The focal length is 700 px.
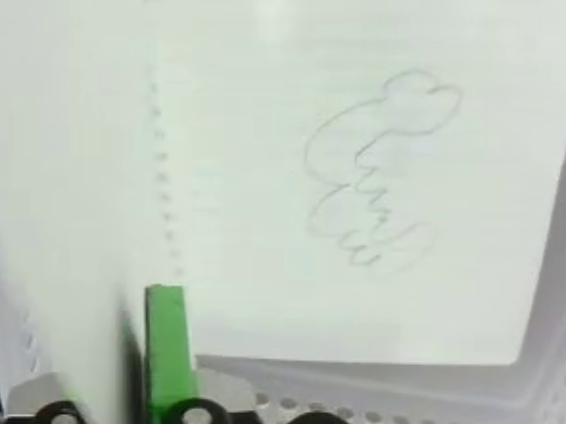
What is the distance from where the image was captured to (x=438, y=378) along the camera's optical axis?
0.289 metres

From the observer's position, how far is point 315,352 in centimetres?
28.0

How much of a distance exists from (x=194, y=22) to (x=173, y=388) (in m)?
0.130

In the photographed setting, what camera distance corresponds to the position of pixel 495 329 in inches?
10.42

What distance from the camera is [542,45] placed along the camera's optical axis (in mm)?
202

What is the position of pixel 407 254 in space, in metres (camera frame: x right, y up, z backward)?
(0.045, -0.015, -0.250)

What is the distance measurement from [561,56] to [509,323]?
0.355 feet

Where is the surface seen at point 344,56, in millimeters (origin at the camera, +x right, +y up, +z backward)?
(20, 48, -212)

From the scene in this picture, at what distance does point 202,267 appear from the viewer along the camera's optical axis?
0.263m

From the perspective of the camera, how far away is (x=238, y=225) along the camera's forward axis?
9.89 inches

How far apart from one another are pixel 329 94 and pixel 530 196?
7.9 cm

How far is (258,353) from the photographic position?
0.285 m

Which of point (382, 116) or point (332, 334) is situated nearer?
point (382, 116)

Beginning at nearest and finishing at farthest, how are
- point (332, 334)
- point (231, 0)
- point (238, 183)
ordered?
point (231, 0)
point (238, 183)
point (332, 334)

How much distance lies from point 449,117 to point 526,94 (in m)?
0.026

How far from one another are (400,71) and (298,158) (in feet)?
0.149

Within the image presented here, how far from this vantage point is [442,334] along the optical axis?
269mm

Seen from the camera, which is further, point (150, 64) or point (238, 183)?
point (238, 183)

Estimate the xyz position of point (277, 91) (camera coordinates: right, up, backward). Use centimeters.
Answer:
(-0.1, 3.8, -22.1)

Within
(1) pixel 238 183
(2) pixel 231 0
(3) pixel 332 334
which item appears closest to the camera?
(2) pixel 231 0

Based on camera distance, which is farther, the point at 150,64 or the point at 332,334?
the point at 332,334

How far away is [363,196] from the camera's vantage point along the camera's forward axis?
9.40 inches
